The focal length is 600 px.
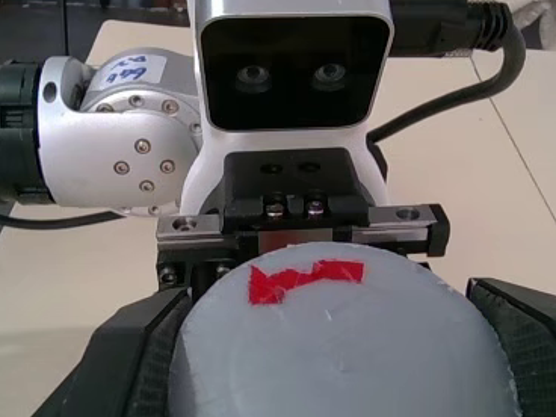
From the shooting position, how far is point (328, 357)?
0.081m

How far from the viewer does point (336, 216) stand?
0.140 metres

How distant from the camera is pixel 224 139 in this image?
0.163 metres

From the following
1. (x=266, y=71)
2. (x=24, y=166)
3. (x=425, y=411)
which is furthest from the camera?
(x=24, y=166)

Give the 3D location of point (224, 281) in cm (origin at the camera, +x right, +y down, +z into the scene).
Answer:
(-0.8, 1.1, 9.2)

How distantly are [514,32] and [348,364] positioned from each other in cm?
11.1

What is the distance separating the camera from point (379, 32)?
12.9cm

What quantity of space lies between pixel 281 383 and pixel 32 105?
0.559 ft

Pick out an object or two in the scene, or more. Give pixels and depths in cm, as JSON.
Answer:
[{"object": "grey ribbed lid", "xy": [343, 401], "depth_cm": 7.6}]

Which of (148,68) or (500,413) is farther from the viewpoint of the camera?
(148,68)

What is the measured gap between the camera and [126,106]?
212 mm

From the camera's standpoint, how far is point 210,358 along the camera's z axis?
0.262 feet

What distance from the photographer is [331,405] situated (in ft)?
0.248

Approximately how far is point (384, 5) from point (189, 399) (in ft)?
0.296

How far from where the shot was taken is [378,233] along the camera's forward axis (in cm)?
14.2

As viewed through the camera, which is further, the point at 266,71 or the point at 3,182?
the point at 3,182

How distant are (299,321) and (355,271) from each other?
0.045ft

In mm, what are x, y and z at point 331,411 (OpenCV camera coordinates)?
(7, 26, 75)
